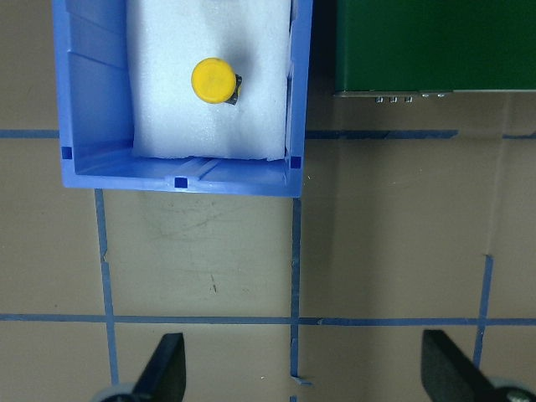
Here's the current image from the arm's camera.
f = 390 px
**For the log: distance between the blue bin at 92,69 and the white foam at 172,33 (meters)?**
Approximately 0.097 m.

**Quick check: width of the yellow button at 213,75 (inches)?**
Just about 1.5 in.

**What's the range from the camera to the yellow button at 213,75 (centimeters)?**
The yellow button at 213,75 sits about 33.6 cm away.

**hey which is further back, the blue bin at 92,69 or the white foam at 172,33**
The white foam lies farther out.

